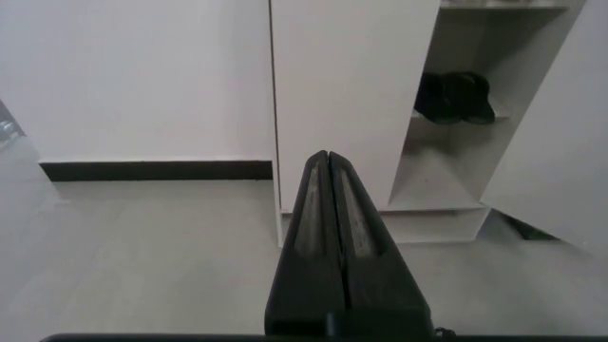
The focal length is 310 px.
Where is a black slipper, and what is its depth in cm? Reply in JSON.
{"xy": [465, 85], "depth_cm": 66.2}
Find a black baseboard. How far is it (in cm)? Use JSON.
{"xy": [235, 169], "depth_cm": 92.3}
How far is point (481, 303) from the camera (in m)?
0.666
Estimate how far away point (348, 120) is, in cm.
52.8
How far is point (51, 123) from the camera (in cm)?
81.2
